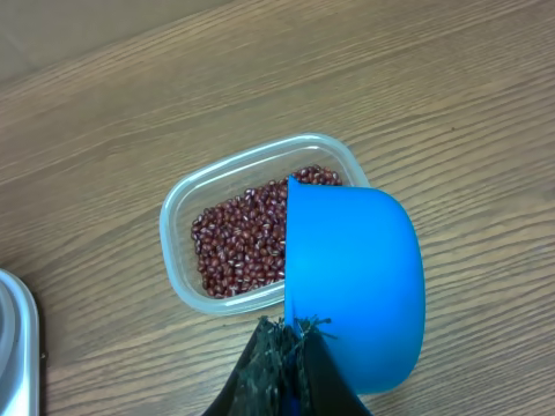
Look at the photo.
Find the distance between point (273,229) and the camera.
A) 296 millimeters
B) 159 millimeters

A) 296 millimeters

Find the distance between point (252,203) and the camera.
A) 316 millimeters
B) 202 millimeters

A) 316 millimeters

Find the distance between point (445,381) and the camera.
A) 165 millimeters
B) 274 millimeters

B) 274 millimeters

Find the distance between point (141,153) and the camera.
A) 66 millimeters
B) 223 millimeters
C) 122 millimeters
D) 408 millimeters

D) 408 millimeters

